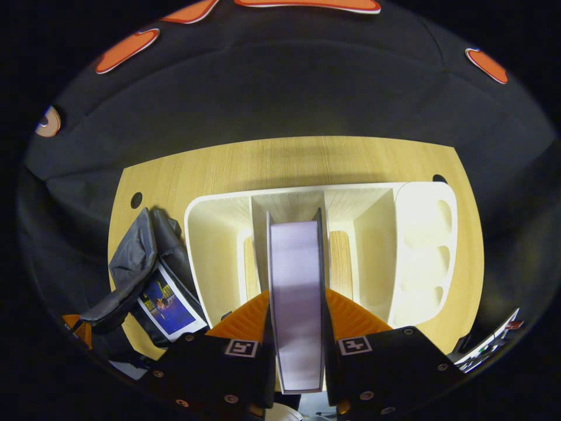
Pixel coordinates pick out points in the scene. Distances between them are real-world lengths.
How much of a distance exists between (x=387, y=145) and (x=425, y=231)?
32.9 cm

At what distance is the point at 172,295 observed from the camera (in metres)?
0.32

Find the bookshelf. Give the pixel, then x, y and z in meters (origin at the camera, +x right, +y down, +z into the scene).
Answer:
[220,258], at (-0.105, 0.092, 0.300)

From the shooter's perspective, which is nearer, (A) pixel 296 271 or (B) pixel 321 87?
(A) pixel 296 271

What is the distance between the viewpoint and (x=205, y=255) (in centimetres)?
25.5

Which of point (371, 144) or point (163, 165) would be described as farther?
point (163, 165)

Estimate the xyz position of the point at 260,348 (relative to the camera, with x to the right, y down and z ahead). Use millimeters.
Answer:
(-10, 69, 61)

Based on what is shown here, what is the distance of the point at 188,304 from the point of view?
1.010ft

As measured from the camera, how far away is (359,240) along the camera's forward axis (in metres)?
0.32

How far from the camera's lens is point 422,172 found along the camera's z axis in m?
0.36

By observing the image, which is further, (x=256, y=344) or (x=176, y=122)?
(x=176, y=122)

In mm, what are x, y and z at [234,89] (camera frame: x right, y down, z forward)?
(-78, -225, 238)

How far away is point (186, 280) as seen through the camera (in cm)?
32.8

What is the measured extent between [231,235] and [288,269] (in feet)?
0.82

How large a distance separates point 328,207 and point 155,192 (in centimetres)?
49.5

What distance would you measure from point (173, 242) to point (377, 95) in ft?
1.75

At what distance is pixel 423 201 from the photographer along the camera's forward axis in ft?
0.57

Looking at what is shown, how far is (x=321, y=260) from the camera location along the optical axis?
12.6cm
